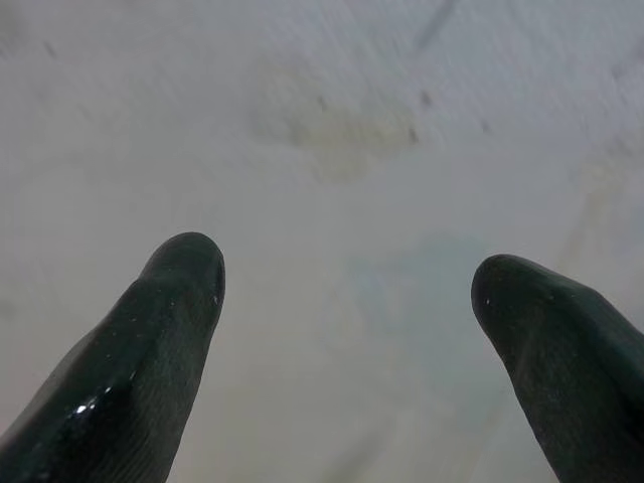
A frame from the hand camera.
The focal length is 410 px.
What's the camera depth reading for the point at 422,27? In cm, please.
25.5 cm
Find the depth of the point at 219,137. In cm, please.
27.0 cm
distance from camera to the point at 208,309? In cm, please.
8.8 cm
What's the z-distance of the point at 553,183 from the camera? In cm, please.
34.0 cm
